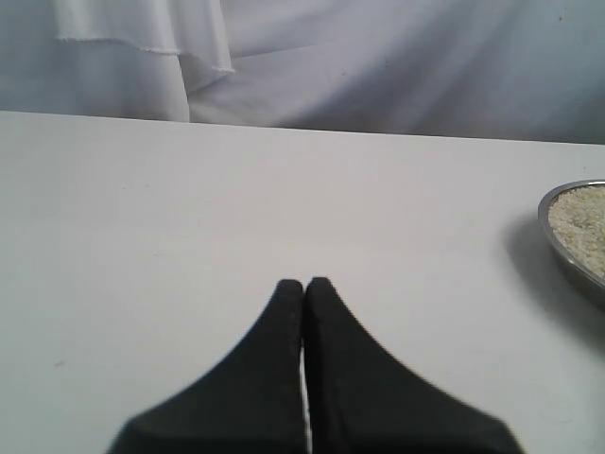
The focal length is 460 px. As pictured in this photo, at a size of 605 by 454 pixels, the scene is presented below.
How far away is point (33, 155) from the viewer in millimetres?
568

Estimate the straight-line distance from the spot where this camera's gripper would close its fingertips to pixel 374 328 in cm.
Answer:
24.6

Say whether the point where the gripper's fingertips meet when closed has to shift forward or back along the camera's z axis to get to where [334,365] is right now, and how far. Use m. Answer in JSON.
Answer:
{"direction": "back", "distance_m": 0.043}

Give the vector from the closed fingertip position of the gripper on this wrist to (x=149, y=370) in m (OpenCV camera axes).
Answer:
(-0.105, 0.081, 0.202)

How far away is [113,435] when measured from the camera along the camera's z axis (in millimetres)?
281

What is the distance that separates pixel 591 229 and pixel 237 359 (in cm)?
44.1

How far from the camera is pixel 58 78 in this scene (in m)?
0.763

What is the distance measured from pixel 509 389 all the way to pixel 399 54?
1.930 ft

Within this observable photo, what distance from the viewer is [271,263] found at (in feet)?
1.357

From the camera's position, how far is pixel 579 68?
759 millimetres

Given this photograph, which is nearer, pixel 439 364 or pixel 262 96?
pixel 439 364

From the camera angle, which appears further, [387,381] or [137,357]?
[137,357]

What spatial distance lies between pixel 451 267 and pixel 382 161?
0.205 m

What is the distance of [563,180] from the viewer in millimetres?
554

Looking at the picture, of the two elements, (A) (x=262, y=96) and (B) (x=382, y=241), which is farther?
(A) (x=262, y=96)

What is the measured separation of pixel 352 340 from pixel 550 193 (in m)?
0.425

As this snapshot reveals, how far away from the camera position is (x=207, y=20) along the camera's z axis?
2.240 feet

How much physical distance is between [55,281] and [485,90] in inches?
27.86

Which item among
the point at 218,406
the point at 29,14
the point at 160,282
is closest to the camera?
the point at 218,406

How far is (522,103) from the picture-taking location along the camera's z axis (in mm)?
804

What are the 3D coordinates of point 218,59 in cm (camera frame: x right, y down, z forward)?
(-12.5, -22.4, 71.3)

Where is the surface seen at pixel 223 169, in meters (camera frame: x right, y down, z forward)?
(-0.092, -0.043, 0.552)

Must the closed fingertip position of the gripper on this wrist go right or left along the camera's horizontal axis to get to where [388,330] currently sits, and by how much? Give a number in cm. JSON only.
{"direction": "right", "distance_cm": 6.4}

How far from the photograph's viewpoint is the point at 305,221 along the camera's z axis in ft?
1.541

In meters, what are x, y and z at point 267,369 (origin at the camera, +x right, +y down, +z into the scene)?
(-0.005, 0.026, 0.074)

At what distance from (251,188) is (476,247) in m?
0.242

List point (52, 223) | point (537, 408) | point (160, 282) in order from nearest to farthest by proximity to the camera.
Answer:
point (537, 408)
point (160, 282)
point (52, 223)
